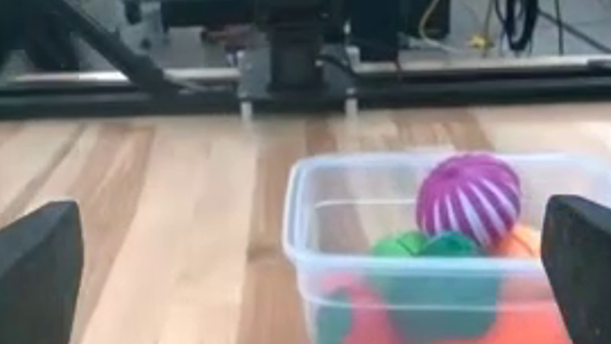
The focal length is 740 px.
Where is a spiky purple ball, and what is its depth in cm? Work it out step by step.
Pixel: (471, 193)
Edge pixels: (421, 183), (519, 211)
Size in the image = √((519 - 421)² + (211 - 183)²) = 102 px
Real size ≈ 5.0 cm
Distance = focal length · real size / size in the image = 740 · 5.0 / 102 = 36.3 cm
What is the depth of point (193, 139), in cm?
70.5
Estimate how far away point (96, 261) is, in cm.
49.7
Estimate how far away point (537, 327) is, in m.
0.33
